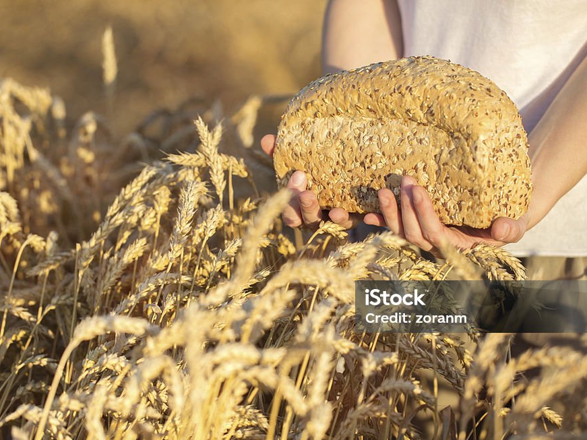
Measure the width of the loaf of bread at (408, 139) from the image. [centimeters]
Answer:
13.0
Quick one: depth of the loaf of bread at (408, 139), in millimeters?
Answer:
739
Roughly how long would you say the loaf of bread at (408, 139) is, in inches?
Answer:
9.1
